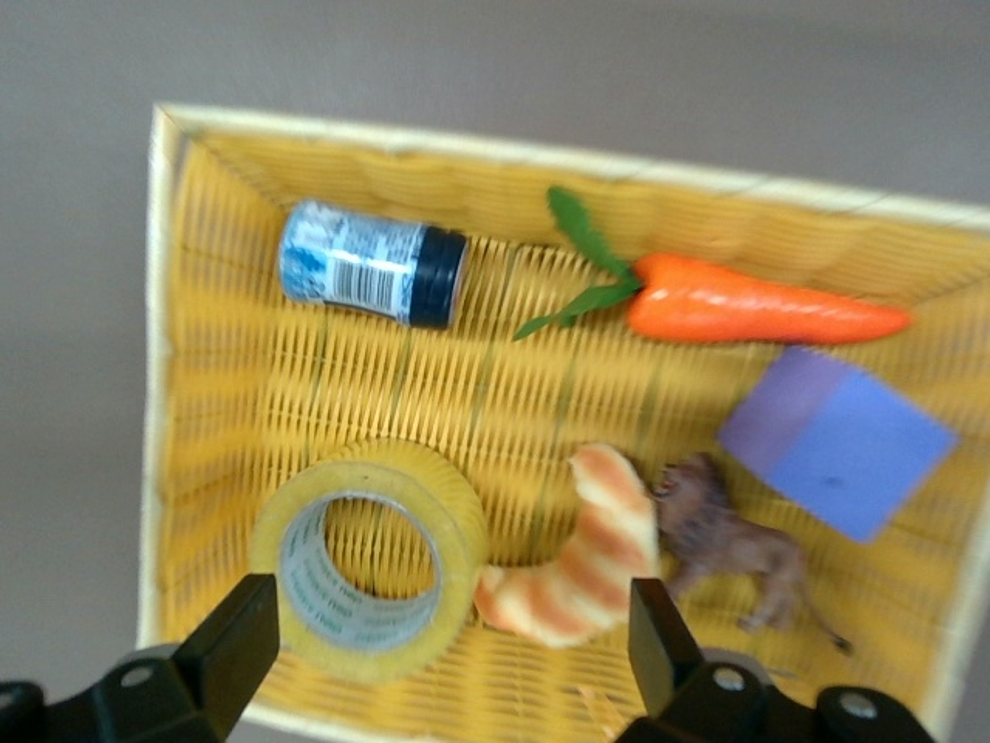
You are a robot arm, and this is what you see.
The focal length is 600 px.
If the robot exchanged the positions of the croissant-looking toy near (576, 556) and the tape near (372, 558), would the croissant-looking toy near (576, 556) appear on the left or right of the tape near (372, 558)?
left
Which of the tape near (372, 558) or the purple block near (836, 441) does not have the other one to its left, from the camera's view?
the tape
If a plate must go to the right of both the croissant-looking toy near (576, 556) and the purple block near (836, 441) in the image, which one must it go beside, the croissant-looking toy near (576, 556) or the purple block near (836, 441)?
the purple block
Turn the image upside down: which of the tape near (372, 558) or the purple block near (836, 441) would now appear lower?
the purple block
